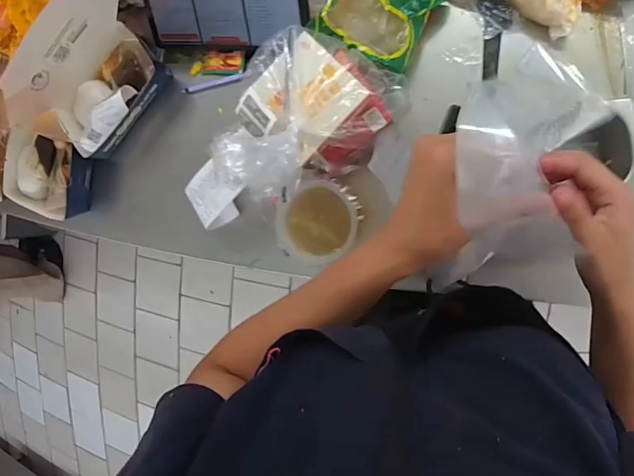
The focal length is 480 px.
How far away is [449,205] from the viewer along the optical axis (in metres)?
0.276

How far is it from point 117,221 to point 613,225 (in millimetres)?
656

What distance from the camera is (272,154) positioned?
43.3 cm

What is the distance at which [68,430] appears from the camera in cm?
202.6

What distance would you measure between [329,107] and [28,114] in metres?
0.507

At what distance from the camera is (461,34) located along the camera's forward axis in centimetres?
55.2

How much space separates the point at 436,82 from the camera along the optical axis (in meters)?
0.545

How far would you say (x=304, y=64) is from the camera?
18.99 inches

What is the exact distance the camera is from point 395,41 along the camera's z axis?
53.4 cm

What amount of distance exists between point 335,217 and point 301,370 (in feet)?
0.793

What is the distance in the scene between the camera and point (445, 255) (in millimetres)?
286

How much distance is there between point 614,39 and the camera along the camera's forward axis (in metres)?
0.497

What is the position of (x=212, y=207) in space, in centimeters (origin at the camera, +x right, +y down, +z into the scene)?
(-13.3, -3.6, 59.4)

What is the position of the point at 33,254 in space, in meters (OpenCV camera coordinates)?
(-1.297, 0.129, 1.884)

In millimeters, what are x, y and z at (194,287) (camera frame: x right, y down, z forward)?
(-442, 188, 1671)
